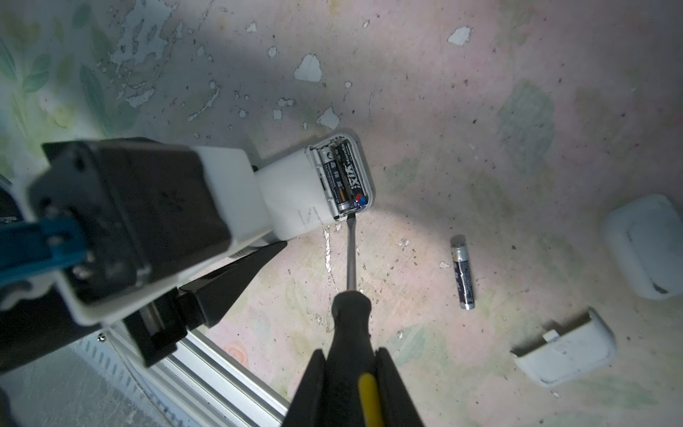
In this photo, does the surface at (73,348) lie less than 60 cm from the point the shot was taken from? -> Yes
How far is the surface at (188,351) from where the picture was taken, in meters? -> 0.251
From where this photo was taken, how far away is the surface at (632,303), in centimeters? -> 14.9
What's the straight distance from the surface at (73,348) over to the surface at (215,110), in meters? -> 0.336
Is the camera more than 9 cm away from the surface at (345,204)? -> Yes
